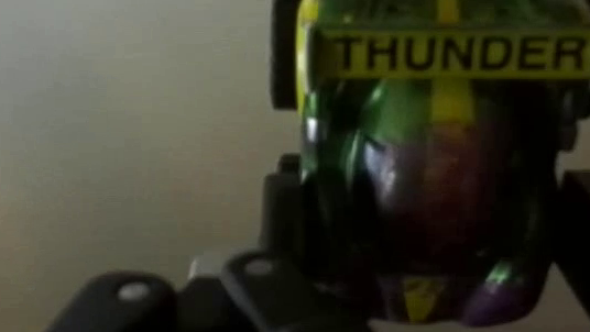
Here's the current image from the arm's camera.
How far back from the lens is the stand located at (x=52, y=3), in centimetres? 25.2
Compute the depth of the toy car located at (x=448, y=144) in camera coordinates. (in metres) 0.133
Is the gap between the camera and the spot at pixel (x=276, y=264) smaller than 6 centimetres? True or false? false
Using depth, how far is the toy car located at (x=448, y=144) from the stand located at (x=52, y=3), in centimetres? 16.3
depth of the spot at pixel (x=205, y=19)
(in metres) 0.247
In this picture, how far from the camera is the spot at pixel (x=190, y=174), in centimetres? 26.4
